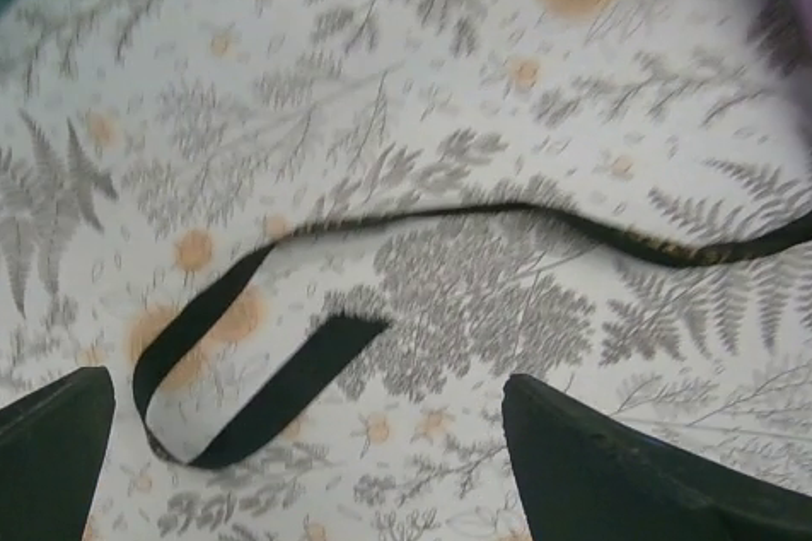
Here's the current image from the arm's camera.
Horizontal alignment with the black ribbon at (333, 345) requires moving which way, left or right?
Answer:
right
How much approach distance remains between the fingertips and the black ribbon at (333, 345) (m)? Round it.
Answer:
about 0.13 m
